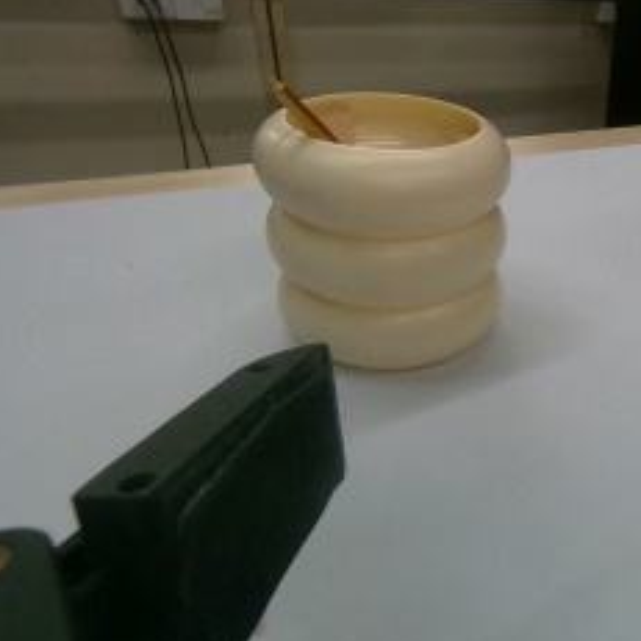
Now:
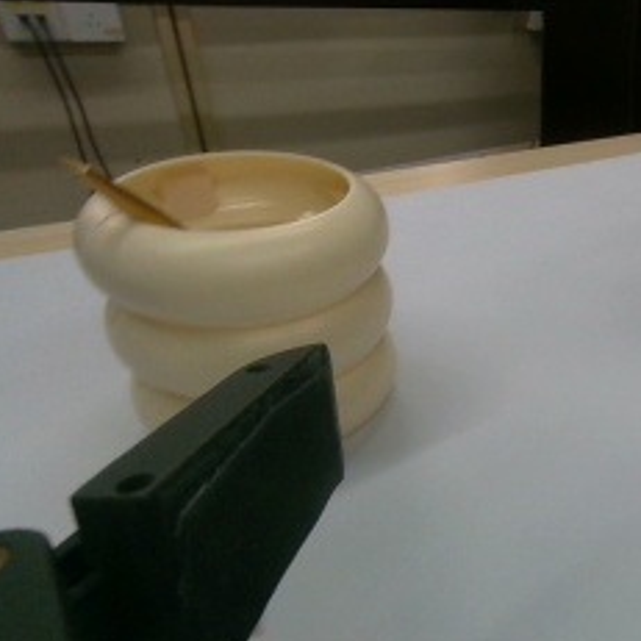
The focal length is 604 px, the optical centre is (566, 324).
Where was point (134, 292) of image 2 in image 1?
[301, 200]
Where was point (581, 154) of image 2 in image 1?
out of view
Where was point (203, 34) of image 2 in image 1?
[294, 16]
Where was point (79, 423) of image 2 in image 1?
[226, 327]
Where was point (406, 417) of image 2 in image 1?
[506, 344]
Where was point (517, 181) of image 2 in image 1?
[597, 154]
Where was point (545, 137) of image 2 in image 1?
[610, 127]
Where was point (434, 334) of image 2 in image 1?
[527, 278]
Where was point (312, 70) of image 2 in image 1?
[390, 54]
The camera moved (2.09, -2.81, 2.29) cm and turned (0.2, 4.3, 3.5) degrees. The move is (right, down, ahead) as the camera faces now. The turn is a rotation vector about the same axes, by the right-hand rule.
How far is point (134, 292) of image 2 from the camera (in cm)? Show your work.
In image 1: (301, 200)
Lens distortion: small
Without the rotation = (301, 200) rotated by (-0.2, -4.3, -3.5) degrees = (238, 216)
Disparity in x = 238 − 134 = 104 px
Pixels from centre = 238 − 566 = -328 px
Depth = (focal length × move right − pixels from centre × move ahead) ÷ disparity = (604 × 2.09 − (-328) × 2.29) ÷ 104 = (1262.36 − (-751.12)) ÷ 104 = 2013.48 ÷ 104 = 19.4 cm
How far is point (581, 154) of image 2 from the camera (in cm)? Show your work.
In image 1: out of view, so can't triangulate
Depth ≈ 66.5 cm
